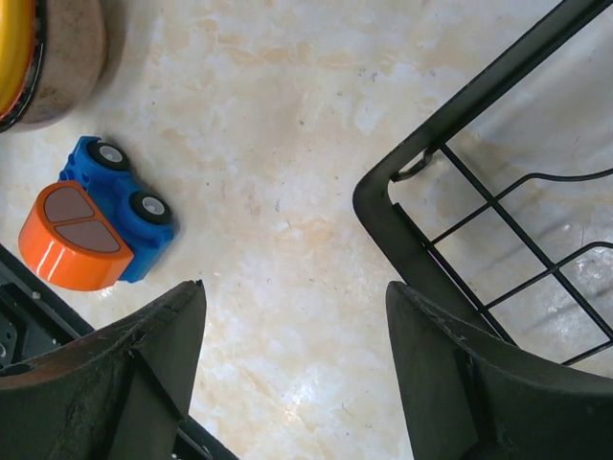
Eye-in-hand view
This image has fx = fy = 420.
Report the depth value at point (72, 233). Answer in inches. Format: JSON -> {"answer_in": 8.9}
How far back is point (216, 420) relative to point (421, 372), as seen by the camera (inches)? Format: JSON -> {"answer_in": 7.4}
Do you think point (4, 344) or point (447, 172) is closer to the camera? Format: JSON -> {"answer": "point (447, 172)"}
what depth is point (324, 327) at
Answer in inches. Format: JSON -> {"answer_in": 9.6}
I'm wondering how far point (421, 372) is from point (363, 415). Answer in inches. Format: JSON -> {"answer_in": 6.1}
How much distance separates the camera from point (363, 415) (inches)? Format: JSON -> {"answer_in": 9.5}
